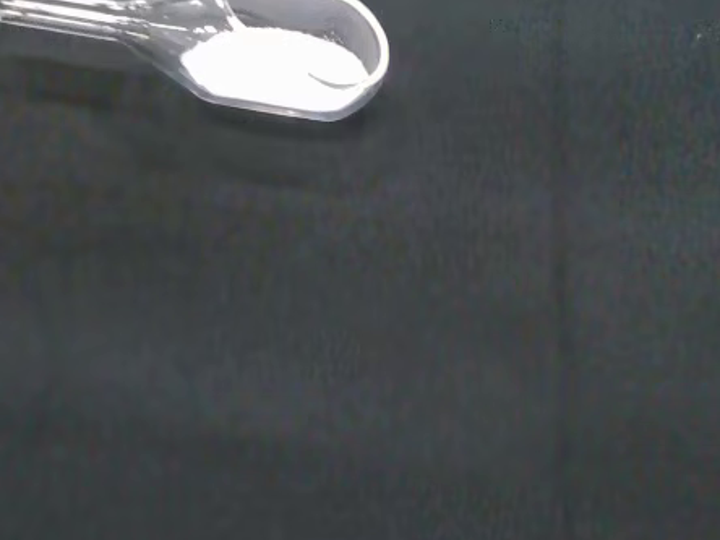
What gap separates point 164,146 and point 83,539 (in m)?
0.103

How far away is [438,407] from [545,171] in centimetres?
7.5

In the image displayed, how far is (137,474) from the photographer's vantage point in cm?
21.6

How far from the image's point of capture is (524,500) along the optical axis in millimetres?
222

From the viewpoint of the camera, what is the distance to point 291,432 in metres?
0.224

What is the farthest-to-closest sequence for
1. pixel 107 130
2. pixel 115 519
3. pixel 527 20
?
1. pixel 527 20
2. pixel 107 130
3. pixel 115 519

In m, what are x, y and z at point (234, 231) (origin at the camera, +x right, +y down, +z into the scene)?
(-0.032, -0.010, 0.248)

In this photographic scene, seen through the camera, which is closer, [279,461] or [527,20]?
[279,461]

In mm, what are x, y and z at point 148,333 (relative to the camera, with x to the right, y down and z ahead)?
(-50, 15, 232)

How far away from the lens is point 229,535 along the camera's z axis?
21.1 centimetres

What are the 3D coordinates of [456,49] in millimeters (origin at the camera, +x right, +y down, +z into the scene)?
(27, -63, 283)

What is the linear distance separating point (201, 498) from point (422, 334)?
65 millimetres

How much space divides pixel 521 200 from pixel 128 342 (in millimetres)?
107

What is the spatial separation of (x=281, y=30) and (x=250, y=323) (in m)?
0.085

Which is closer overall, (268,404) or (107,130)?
(268,404)

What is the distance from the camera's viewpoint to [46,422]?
22.0cm

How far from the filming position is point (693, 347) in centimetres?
24.4

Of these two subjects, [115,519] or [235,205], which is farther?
[235,205]

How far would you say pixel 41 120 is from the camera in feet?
0.849

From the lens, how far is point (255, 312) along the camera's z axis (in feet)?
0.779

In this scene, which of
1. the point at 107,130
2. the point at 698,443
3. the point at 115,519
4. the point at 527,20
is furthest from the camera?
the point at 527,20

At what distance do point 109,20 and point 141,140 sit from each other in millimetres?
38

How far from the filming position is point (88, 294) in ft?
0.773
